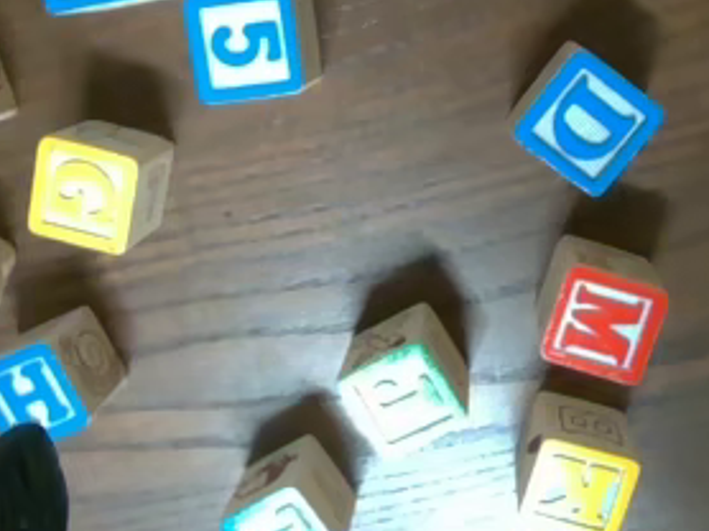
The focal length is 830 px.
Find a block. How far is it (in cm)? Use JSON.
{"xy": [585, 118], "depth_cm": 22.3}
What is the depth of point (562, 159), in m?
0.23
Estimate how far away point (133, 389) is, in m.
0.29
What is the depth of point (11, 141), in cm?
27.0
